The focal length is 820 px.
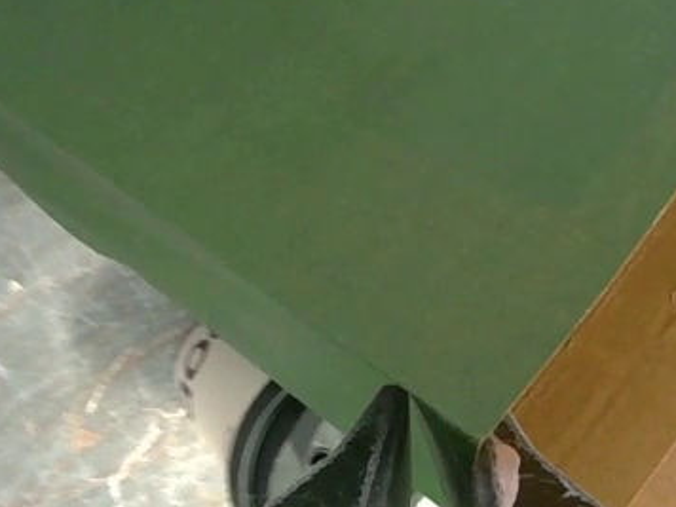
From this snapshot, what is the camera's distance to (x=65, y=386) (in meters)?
0.38

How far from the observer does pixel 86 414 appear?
384 mm

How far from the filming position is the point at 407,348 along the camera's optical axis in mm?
126

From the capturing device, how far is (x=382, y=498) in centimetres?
9.6

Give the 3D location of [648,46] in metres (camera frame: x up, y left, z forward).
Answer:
(0.036, -0.054, 0.137)

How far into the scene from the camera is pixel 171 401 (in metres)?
0.40

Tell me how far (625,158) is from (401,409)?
0.05 m

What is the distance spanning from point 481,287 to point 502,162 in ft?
0.08

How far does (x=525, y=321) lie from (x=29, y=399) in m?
0.30

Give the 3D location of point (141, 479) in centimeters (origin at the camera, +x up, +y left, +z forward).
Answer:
(-10.9, 9.3, 40.4)

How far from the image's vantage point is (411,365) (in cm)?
12.5

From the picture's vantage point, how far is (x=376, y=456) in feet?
0.34

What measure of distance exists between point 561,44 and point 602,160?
26 mm

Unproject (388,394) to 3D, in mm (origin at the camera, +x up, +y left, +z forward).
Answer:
(-22, -8, 130)

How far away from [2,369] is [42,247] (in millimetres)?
54

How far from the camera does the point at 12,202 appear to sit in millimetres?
349

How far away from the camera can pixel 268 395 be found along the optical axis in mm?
303
